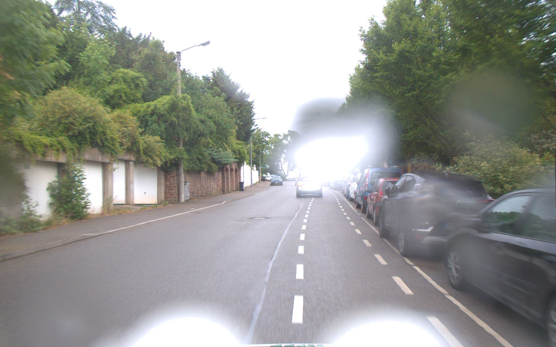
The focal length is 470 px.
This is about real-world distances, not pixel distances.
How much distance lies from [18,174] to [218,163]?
2646 centimetres

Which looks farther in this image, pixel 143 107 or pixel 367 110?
pixel 143 107

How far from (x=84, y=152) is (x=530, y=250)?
55.4 ft

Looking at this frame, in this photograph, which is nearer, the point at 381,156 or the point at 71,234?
the point at 71,234

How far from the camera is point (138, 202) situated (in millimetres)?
24591

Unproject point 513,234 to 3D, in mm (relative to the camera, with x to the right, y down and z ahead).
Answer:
(2528, 666, 5115)

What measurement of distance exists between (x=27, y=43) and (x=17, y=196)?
13.3 ft

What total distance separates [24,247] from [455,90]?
1171cm

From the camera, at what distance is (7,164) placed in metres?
11.9

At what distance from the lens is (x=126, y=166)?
77.4 feet

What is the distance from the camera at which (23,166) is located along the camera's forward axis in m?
15.0

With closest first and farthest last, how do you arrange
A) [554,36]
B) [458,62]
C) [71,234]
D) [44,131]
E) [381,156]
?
[554,36] → [71,234] → [458,62] → [44,131] → [381,156]

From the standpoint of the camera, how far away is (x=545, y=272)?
4.31 m

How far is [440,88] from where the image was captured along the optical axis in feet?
46.6

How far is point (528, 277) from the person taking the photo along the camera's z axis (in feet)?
15.1

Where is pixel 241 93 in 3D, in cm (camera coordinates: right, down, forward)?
(-544, -979, 6214)

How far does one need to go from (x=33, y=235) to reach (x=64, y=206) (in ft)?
13.6

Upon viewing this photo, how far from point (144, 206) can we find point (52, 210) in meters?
7.40

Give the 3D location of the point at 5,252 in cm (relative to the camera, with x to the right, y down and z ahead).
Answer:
(-518, 145, 873)

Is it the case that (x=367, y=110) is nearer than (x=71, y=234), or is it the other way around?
(x=71, y=234)

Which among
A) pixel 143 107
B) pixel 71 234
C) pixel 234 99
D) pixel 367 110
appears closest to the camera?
pixel 71 234

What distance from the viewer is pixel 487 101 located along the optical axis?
13.7 meters

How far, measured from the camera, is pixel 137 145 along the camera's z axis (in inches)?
896
